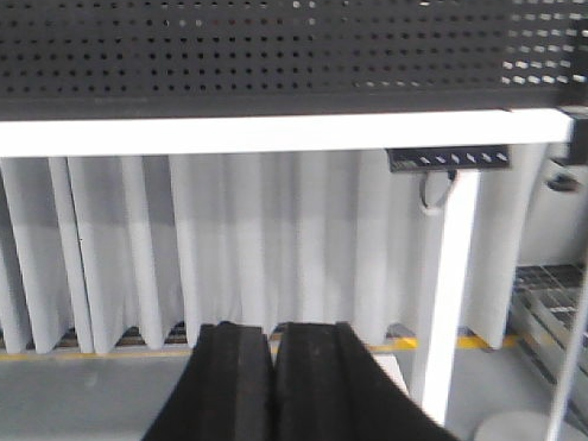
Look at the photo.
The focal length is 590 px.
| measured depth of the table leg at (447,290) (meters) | 1.036 |
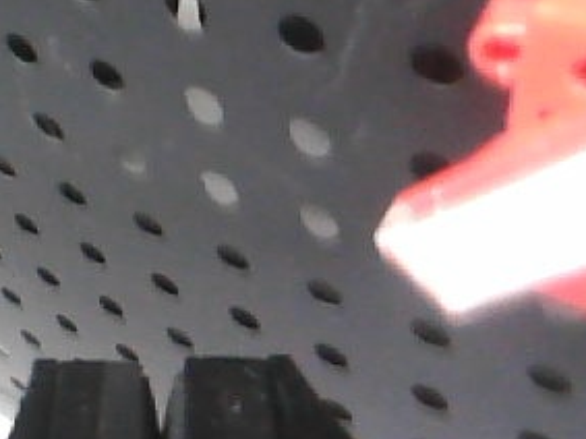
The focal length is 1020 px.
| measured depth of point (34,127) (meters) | 0.181 |
